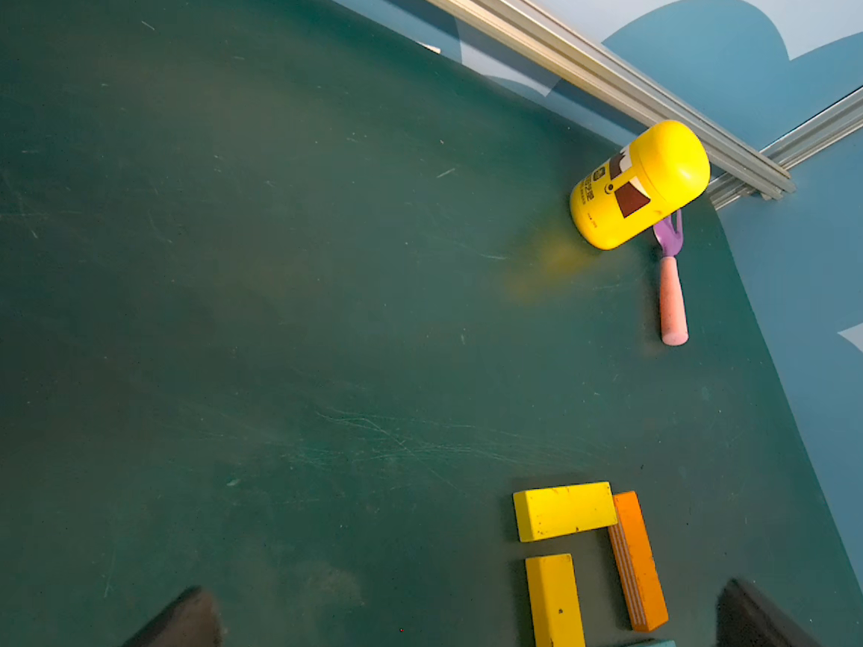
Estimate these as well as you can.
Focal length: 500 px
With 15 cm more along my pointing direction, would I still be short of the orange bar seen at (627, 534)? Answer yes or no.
yes
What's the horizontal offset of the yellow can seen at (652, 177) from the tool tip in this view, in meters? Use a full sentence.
The left-right offset of the yellow can seen at (652, 177) with respect to the end effector is 0.155 m to the right.
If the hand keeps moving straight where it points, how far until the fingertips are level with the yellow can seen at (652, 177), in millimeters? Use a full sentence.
Along the gripper's pointing direction, the yellow can seen at (652, 177) lies ahead of the fingertips by 355 mm.
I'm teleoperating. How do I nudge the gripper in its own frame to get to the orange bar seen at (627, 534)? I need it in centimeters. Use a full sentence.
Measured from the fingertips in the gripper's own frame, the orange bar seen at (627, 534) lies 11.5 cm to the right, 21.7 cm down and 18.7 cm forward.
